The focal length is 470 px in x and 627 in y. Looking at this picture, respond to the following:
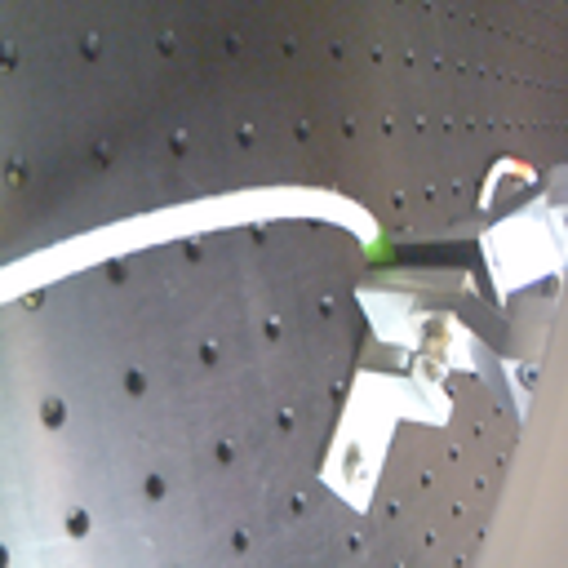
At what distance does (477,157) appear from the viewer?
0.245 m

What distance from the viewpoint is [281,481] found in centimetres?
15.9

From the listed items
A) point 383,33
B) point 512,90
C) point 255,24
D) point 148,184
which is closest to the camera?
point 148,184

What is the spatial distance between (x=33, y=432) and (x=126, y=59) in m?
0.084

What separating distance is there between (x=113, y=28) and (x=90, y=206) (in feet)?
0.135

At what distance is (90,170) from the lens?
0.404 feet

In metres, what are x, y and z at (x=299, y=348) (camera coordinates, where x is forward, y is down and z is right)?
(0.166, 0.016, 0.007)

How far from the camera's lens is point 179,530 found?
13.6cm

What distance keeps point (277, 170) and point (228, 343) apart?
0.048m

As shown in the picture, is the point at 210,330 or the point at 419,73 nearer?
the point at 210,330

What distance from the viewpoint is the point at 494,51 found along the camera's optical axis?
269mm

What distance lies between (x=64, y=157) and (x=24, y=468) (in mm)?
64

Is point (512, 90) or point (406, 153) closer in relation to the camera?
point (406, 153)

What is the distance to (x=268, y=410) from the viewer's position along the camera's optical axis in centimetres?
15.7

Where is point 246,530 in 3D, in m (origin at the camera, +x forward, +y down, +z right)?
(0.150, 0.061, -0.012)

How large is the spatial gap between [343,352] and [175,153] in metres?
0.084

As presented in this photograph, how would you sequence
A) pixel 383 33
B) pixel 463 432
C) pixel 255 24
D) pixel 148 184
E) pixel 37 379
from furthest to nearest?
pixel 463 432, pixel 383 33, pixel 255 24, pixel 148 184, pixel 37 379

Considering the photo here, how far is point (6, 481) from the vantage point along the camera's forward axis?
4.20 inches

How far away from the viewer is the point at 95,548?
120 mm

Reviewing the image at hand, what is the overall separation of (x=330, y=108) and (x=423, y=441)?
12.0cm

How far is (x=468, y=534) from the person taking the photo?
234 millimetres

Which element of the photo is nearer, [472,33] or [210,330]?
[210,330]

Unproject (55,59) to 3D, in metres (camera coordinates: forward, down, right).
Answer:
(0.117, -0.048, -0.063)
